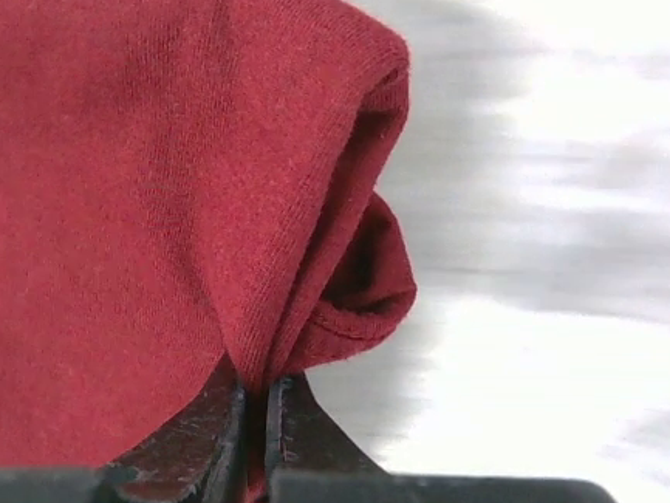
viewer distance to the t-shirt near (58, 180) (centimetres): 15.8
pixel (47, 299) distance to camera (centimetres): 16.8
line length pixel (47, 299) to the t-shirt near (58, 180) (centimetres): 3.5
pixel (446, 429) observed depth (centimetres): 20.2
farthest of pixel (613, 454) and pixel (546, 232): pixel (613, 454)
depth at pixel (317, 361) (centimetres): 15.0
